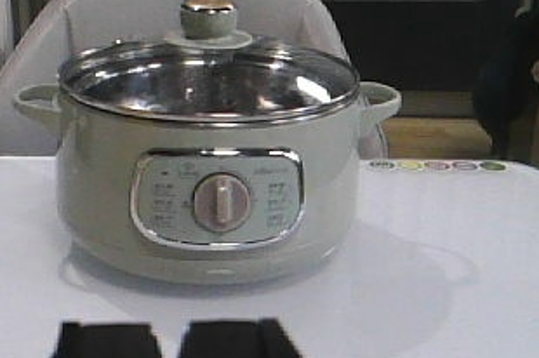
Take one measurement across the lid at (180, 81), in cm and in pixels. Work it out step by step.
Real span ≈ 22.7 cm
Endpoints: (59, 81), (357, 81)
Apparent span = 357 - 59 = 298 px
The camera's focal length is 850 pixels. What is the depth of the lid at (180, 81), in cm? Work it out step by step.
Depth = focal length * real span / apparent span = 850 * 22.7 / 298 = 64.7 cm
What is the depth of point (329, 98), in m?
0.619
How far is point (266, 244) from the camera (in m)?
0.596
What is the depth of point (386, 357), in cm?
55.7
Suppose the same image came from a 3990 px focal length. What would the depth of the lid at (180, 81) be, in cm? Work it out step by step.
Depth = focal length * real span / apparent span = 3990 * 22.7 / 298 = 303.9 cm
